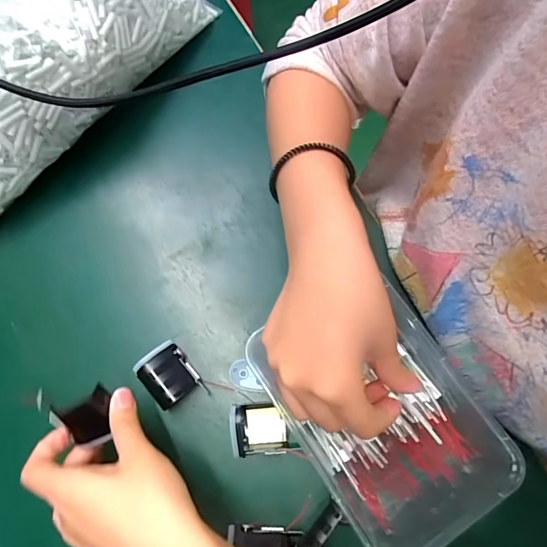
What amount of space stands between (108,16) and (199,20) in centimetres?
11.0

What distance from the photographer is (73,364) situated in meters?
0.325

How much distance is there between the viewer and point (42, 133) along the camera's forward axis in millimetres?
319

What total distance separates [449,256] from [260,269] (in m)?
0.145

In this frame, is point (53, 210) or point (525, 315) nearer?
point (525, 315)

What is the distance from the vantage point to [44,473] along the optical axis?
233mm

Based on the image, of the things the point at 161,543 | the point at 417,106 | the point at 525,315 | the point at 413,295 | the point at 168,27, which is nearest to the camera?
the point at 161,543

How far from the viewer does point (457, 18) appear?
218 millimetres

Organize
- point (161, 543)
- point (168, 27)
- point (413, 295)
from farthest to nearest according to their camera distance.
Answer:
point (168, 27) > point (413, 295) > point (161, 543)

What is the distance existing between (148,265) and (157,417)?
4.81 inches

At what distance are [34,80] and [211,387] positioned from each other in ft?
0.860

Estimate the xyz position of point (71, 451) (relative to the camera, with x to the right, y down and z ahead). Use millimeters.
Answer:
(-134, 118, 270)

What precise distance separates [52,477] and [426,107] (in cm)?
32.2

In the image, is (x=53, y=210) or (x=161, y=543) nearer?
(x=161, y=543)

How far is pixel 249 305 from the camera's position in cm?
34.0

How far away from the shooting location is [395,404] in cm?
25.0

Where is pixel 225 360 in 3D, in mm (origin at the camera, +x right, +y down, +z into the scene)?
(-39, 70, 330)

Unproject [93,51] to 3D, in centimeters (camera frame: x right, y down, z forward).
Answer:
(-13.9, -17.0, 31.2)

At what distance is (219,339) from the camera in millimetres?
334

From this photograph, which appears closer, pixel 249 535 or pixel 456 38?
pixel 456 38

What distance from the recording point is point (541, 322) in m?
0.241

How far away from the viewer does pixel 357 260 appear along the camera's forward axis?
218 millimetres

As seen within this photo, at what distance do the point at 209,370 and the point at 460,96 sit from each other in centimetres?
25.8
